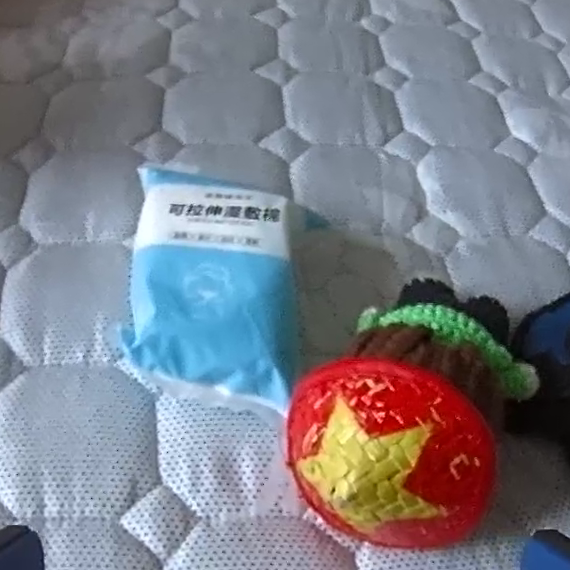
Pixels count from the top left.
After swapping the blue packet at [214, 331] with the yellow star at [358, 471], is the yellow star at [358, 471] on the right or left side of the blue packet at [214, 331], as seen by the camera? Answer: left
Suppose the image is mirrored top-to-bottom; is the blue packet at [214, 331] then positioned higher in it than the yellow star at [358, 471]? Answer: no
